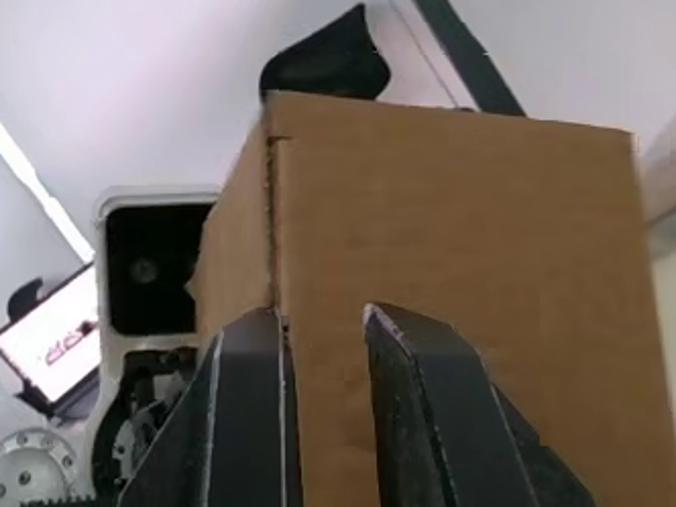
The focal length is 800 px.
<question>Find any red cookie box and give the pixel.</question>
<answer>no red cookie box in view</answer>
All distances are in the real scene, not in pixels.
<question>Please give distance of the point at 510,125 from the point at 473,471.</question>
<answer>77 mm</answer>
